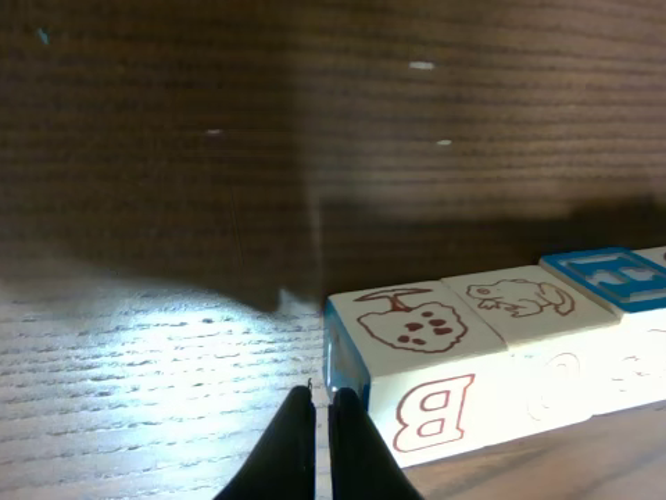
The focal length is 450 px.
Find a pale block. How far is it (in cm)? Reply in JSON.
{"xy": [416, 353], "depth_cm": 9.1}
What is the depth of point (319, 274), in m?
0.107
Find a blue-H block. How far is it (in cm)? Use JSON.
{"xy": [619, 275], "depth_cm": 11.5}
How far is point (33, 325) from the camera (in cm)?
9.3
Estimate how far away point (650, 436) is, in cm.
18.4
